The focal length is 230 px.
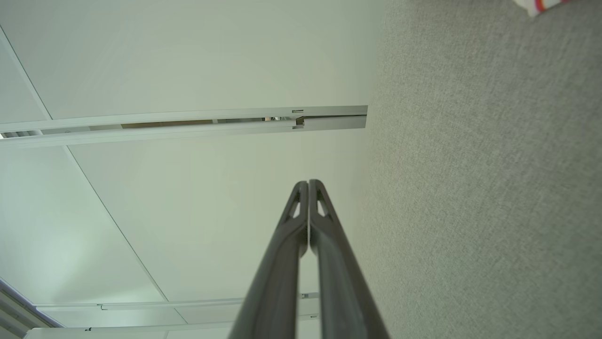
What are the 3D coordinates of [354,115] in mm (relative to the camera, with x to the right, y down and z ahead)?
(170, -161, 732)

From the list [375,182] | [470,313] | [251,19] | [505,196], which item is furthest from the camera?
[251,19]

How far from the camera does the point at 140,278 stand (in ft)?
3.592

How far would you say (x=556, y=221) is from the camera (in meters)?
0.111

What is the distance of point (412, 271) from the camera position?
0.819ft

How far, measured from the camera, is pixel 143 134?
0.691m

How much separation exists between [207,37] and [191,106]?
19.4 centimetres

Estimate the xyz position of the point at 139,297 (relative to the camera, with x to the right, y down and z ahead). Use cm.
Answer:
(-86.0, 69.8, 119.0)

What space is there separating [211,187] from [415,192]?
28.95 inches

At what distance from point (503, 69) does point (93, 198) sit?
1.129m

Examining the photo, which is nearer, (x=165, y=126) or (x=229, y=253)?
(x=165, y=126)

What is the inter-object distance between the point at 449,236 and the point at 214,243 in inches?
38.26

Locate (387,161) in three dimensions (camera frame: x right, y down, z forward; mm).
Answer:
(115, -7, 306)

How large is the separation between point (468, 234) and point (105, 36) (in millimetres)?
819

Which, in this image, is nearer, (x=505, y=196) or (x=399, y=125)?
(x=505, y=196)

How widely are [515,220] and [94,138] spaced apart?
37.34 inches

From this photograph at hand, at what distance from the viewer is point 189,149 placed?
0.739 meters

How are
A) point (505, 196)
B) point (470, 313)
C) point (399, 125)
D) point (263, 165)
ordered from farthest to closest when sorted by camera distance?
point (263, 165) → point (399, 125) → point (470, 313) → point (505, 196)

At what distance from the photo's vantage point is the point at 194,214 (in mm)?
888

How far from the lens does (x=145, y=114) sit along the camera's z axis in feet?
2.211

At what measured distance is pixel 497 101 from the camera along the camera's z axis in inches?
5.52

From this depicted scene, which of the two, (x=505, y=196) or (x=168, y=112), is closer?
(x=505, y=196)

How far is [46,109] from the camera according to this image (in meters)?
0.640
